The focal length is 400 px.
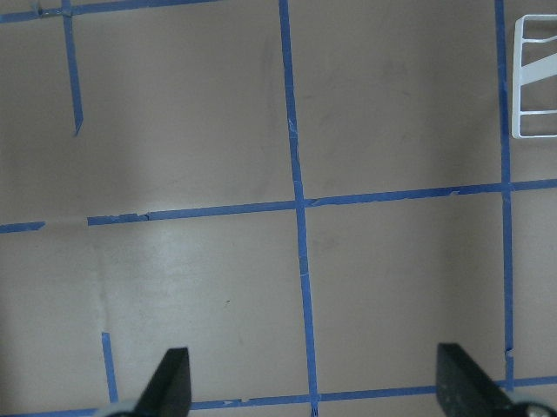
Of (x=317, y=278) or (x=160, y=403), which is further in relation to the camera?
(x=317, y=278)

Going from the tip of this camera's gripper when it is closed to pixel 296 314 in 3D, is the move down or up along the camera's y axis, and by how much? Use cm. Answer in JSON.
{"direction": "down", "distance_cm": 7.1}

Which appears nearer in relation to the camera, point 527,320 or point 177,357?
point 177,357

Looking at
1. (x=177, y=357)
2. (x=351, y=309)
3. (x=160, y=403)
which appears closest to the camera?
(x=160, y=403)

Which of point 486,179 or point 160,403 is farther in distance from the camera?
point 486,179

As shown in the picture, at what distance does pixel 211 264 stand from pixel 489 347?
1.146ft

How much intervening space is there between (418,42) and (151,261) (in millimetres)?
398

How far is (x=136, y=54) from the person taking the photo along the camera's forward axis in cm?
45.9

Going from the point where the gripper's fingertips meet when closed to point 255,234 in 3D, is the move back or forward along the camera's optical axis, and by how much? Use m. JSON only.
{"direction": "forward", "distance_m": 0.318}

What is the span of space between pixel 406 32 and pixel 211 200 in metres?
0.290

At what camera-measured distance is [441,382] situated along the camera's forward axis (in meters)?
0.141

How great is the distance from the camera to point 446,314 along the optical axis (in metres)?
0.483

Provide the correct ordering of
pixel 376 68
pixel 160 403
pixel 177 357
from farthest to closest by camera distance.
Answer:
pixel 376 68 > pixel 177 357 > pixel 160 403

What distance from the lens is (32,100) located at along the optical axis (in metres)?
0.467

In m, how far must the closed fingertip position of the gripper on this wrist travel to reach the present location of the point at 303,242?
0.319

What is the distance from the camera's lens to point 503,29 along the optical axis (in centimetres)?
44.9

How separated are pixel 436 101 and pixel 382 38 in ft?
0.305

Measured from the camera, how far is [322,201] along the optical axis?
0.472 m

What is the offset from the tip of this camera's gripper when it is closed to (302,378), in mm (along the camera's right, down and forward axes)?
(15, 150, 335)

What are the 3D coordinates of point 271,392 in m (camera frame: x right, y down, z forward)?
(-0.010, 0.226, 0.498)

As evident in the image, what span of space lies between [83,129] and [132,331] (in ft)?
0.815

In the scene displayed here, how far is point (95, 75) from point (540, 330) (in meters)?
0.604

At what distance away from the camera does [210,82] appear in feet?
1.512

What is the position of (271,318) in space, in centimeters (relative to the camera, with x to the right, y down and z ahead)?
(-1.1, 13.3, 48.8)

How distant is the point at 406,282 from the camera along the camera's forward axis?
1.576 ft

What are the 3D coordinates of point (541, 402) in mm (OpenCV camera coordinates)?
(321, 239, 492)

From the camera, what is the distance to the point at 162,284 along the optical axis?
48.6cm
